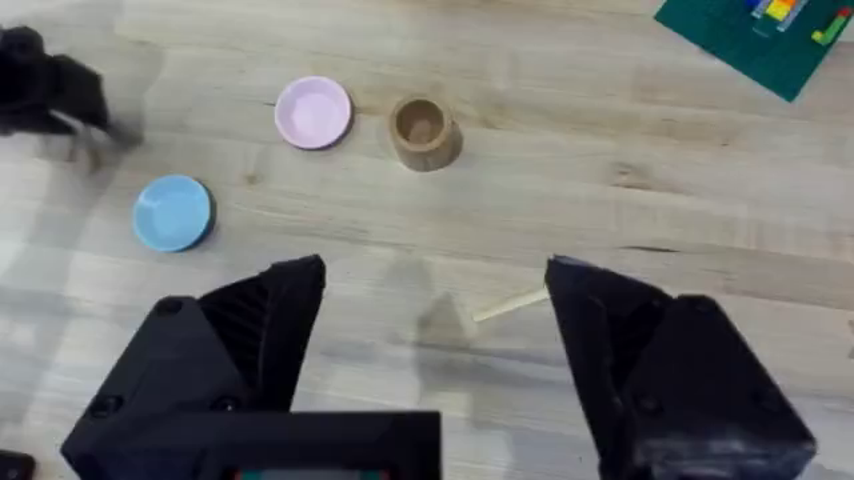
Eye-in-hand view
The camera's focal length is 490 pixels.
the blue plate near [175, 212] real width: 3.3 in
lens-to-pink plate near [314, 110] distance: 20.0 in
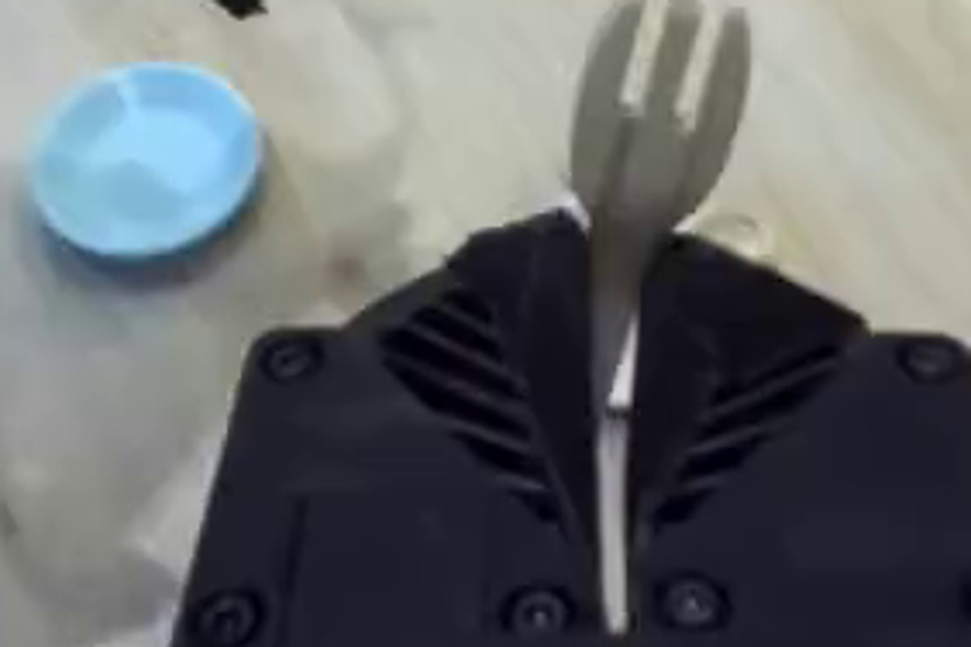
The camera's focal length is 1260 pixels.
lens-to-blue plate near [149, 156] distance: 17.7 in
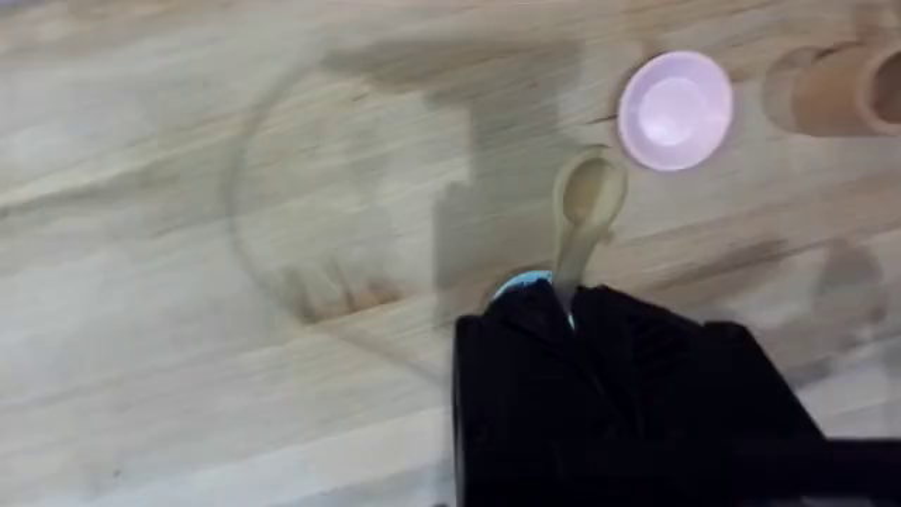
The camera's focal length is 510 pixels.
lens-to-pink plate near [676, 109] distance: 14.2 in
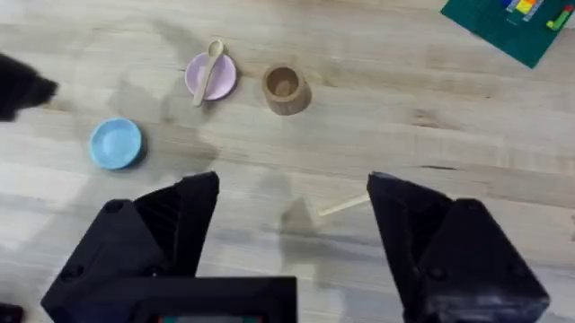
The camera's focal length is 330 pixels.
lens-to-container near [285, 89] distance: 18.8 in
